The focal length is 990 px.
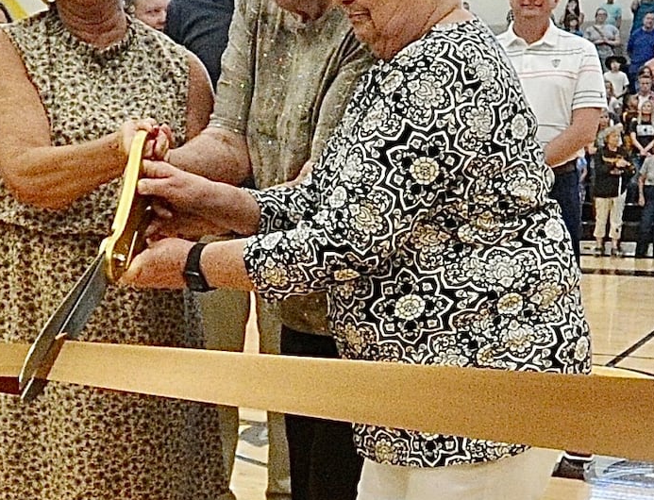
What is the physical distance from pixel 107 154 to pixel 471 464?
2.20 feet

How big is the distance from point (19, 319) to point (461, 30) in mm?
831

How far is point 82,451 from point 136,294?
0.86ft

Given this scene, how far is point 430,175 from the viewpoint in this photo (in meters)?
1.10

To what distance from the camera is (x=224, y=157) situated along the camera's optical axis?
1557mm

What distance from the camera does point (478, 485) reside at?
1.16 m

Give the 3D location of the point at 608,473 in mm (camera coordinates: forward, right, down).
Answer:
(3186, 918, 729)

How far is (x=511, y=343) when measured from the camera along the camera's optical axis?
3.73 feet

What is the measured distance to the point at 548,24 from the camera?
3351 millimetres

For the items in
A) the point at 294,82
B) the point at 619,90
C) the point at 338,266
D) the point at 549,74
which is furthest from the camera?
the point at 619,90

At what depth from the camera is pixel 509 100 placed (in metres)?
1.14

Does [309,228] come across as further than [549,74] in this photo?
No

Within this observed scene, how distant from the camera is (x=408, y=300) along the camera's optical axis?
1171 millimetres

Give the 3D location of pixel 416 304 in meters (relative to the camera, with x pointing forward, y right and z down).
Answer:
(1.17, 0.11, 0.06)

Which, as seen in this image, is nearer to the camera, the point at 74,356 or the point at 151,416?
the point at 74,356

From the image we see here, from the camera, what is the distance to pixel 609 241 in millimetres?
8014

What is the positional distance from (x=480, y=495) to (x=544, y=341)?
0.66 feet

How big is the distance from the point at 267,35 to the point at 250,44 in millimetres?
40

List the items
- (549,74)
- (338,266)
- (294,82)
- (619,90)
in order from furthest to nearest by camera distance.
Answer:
(619,90)
(549,74)
(294,82)
(338,266)

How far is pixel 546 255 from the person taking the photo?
1166 millimetres

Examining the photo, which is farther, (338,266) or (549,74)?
(549,74)

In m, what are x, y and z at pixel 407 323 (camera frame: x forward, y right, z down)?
(1.17, 0.10, 0.09)

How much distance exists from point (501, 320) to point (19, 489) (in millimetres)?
875
